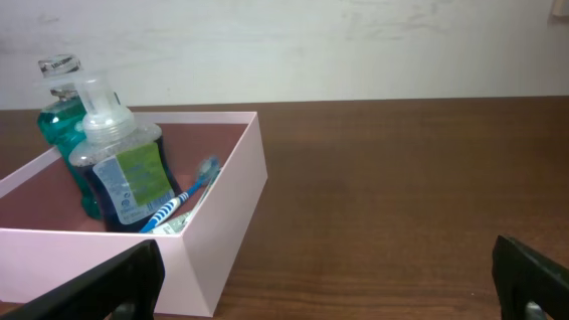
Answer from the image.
Input: Say the depth of the blue toothbrush. In centimetres, please.
Output: Estimated at 39.4 cm.
Input: Along the approach vector, what's the offset from the TCP to the teal bottle? In centimetres, please.
Output: 21.4 cm or so.
Input: Should the end effector go left or right so it's aligned with the teal bottle?
Output: Left for the teal bottle.
Input: What is the lateral distance, with direction, from the gripper tips to the blue toothbrush? In centimetres, please.
Output: 13.5 cm left, roughly.
